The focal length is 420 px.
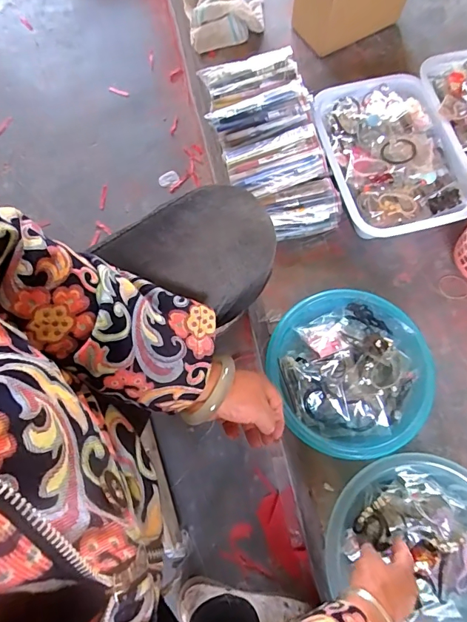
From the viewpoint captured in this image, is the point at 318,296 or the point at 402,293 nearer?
the point at 318,296

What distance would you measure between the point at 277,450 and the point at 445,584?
32.1cm

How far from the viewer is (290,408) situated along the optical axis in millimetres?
594

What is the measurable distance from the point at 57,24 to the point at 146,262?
1.013 metres

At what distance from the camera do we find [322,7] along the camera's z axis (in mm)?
712

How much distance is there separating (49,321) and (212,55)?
2.347 ft

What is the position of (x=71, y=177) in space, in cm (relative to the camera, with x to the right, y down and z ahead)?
(-37.2, -30.8, 95.7)

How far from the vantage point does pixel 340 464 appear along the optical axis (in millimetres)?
608

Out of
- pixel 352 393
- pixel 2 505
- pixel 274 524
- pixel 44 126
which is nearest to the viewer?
pixel 2 505

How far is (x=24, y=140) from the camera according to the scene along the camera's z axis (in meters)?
0.966

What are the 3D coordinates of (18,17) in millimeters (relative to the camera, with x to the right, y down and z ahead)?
(-563, -769, 1074)

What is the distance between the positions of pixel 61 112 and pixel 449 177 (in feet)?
2.827

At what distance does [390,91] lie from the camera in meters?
0.709

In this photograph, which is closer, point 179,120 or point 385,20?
point 385,20

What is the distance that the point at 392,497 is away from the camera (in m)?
0.584

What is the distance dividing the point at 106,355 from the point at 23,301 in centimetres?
7.5

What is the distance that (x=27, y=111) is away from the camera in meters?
0.988

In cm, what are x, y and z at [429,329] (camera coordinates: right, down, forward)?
(31.3, 2.9, 67.5)

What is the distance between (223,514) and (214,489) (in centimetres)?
4.4

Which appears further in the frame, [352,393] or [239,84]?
[239,84]

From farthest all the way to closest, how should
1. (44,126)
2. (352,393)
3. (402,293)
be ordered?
1. (44,126)
2. (402,293)
3. (352,393)

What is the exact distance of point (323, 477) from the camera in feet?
2.010

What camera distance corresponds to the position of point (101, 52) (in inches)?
40.89
